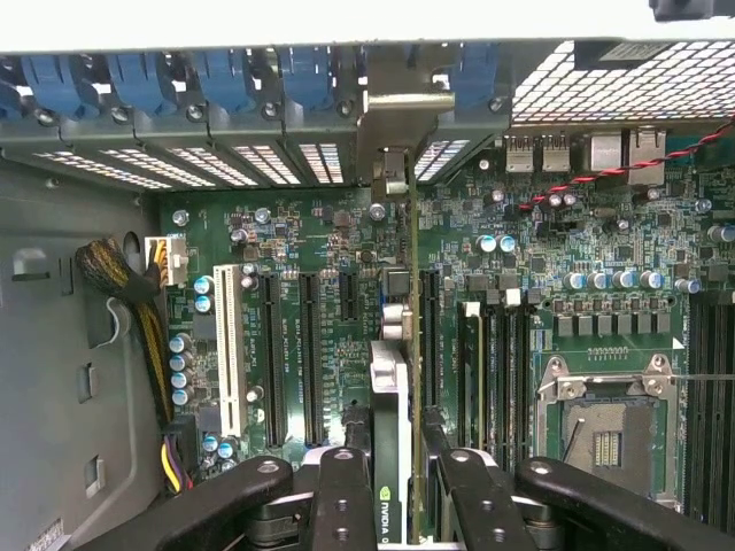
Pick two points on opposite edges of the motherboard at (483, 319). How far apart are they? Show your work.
True size ≈ 28.0 cm
Edge pixels: (167, 302), (701, 331)
Size in the image = √((701 − 167)² + (331 − 302)²) = 535 px
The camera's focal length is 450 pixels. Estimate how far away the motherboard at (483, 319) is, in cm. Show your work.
Depth = focal length × true size / size in the image = 450 × 28.0 / 535 = 23.6 cm
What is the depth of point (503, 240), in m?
0.227
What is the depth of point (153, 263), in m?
0.192
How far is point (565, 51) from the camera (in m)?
0.123
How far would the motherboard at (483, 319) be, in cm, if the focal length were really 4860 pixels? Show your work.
Depth = focal length × true size / size in the image = 4860 × 28.0 / 535 = 254.4 cm
